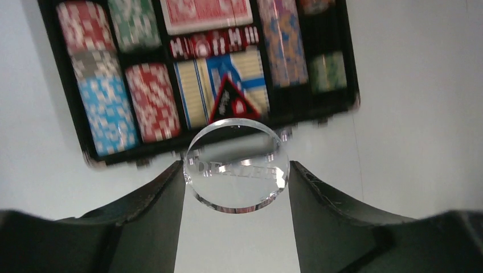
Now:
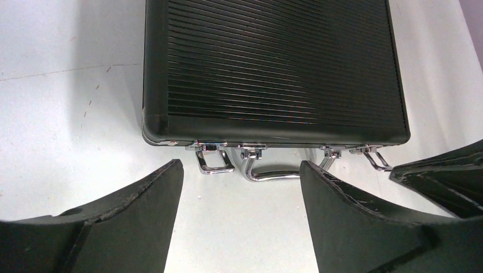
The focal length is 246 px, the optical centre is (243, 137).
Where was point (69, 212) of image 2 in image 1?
on the gripper
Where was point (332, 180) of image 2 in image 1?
on the gripper
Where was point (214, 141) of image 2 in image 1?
hidden
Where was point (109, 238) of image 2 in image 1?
on the gripper
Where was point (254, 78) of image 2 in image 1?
hidden
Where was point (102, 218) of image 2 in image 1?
on the gripper
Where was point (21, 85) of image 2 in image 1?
[32, 127]
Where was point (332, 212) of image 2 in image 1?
on the gripper
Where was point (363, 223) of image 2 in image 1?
on the gripper
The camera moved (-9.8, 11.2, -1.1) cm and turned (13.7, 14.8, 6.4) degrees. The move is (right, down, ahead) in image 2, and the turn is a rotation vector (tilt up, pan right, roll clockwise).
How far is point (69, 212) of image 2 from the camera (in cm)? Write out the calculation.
Same point in image 1: it moves with the camera, so can't triangulate
Estimated depth ≈ 7.6 cm
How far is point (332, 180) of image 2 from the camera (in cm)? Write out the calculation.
Same point in image 1: it moves with the camera, so can't triangulate
Estimated depth ≈ 10.7 cm
